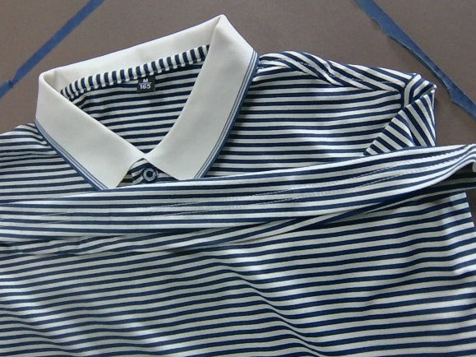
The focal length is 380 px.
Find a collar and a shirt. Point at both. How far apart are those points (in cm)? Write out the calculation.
Collar: at (94, 149), depth: about 30.3 cm
Shirt: at (216, 204), depth: about 27.6 cm
Offset across the image: about 10.9 cm
Depth offset = 30.3 - 27.6 = 2.7 cm
Distance = sqrt(offset across the image^2 + depth offset^2) = sqrt(10.9^2 + 2.7^2) = 11.2 cm
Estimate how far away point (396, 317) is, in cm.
25.0
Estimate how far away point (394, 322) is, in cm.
25.0
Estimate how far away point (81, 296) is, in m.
0.294
